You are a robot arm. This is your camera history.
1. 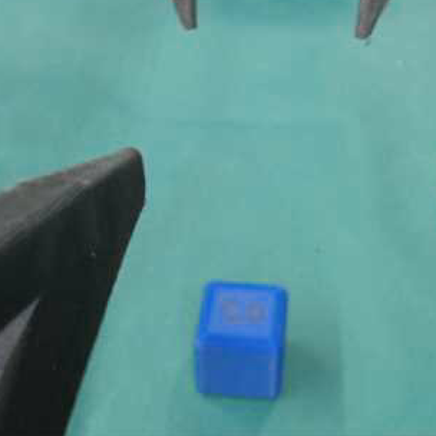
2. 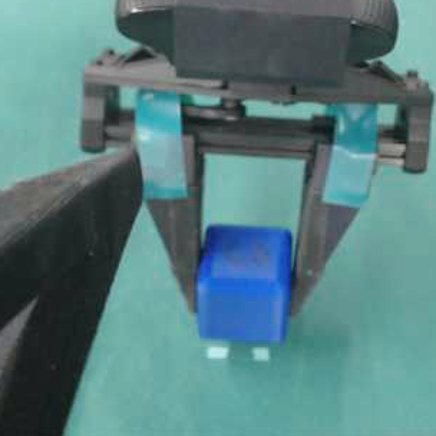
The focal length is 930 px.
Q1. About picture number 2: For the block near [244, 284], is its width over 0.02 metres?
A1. yes

